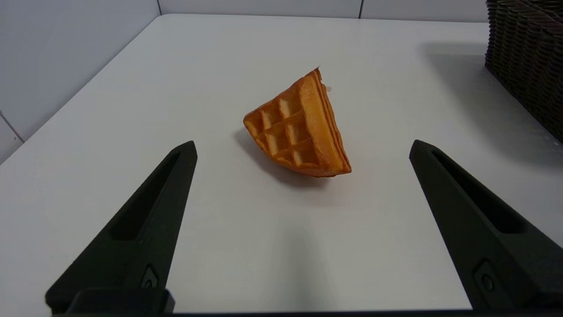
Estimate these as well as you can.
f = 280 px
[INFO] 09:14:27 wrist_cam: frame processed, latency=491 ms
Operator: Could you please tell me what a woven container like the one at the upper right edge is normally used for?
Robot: It is normally used for holding or storing items.
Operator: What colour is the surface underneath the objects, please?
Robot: The surface is white.
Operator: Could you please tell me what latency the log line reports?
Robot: The log line reports a latency of 491 ms.
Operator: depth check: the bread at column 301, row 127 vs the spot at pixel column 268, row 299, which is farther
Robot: The bread at column 301, row 127.
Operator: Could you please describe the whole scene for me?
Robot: A golden-brown wedge that looks like a piece of waffle rests on a plain white surface, between the two dark fingers of a gripper. Part of a dark woven basket is visible at the upper right edge.
